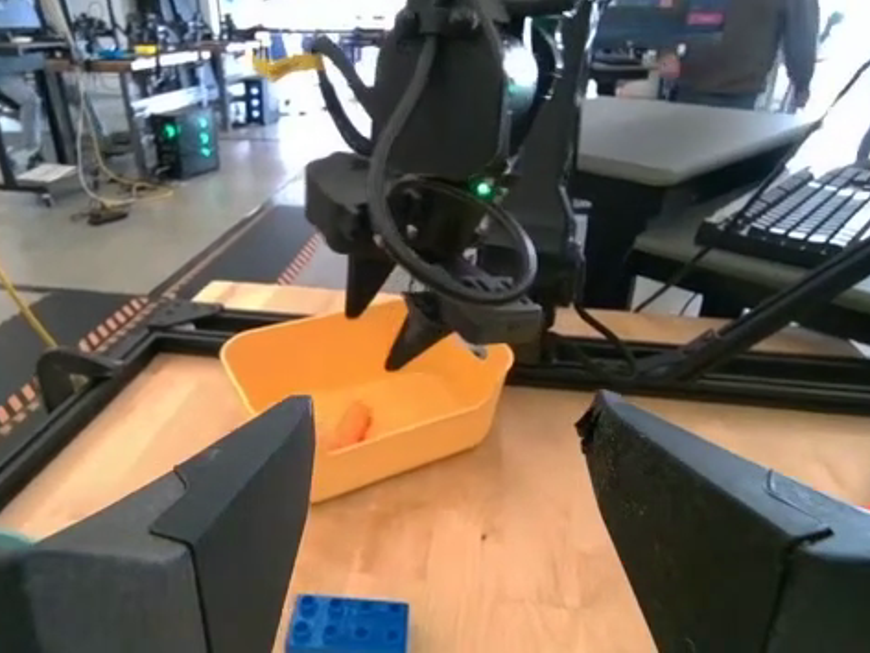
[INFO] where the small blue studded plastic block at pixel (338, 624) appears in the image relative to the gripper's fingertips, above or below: Below.
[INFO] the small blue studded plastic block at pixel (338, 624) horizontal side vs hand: Left.
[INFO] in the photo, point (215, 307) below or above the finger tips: Above.
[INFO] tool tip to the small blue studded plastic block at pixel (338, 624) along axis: 14.6 centimetres.
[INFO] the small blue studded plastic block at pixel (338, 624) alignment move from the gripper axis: Left 3.8 centimetres and down 20.0 centimetres.
